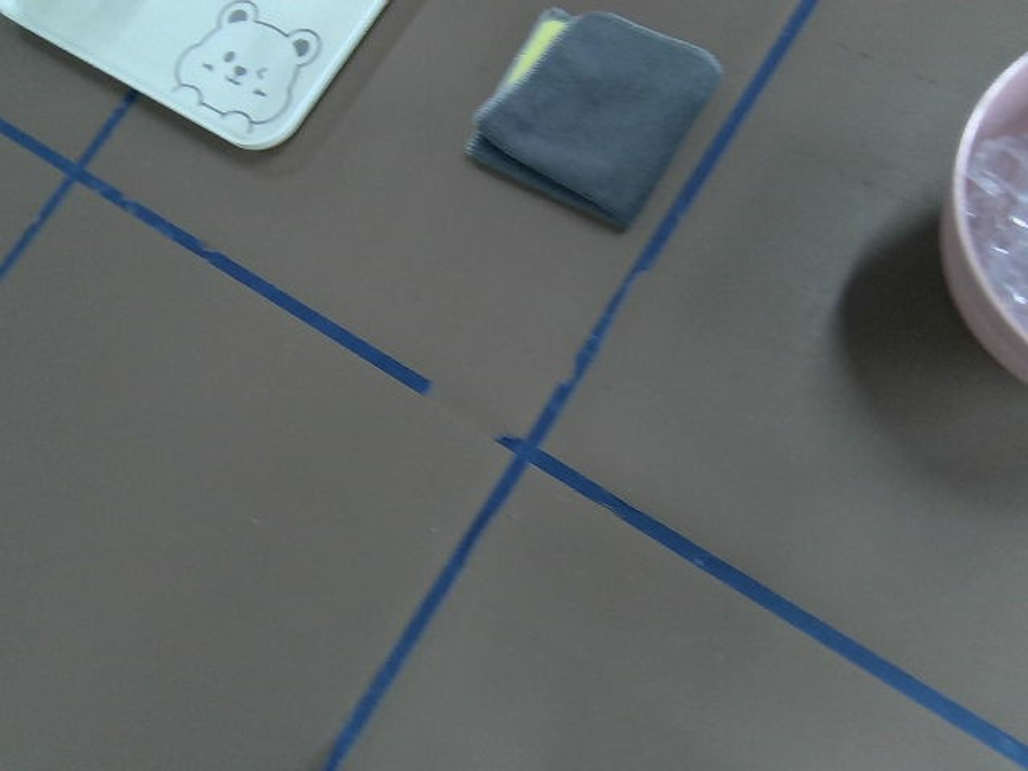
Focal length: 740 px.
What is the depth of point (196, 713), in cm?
42.7
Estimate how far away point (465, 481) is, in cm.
43.6
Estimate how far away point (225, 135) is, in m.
0.524
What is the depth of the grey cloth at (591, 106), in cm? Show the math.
Real span: about 10.7 cm
Edge pixels: (529, 75), (675, 148)
Span in the image = sqrt((675 - 529)^2 + (148 - 75)^2) = 163 px
Distance from the camera = focal length * real span / span in the image = 740 * 10.7 / 163 = 48.6 cm
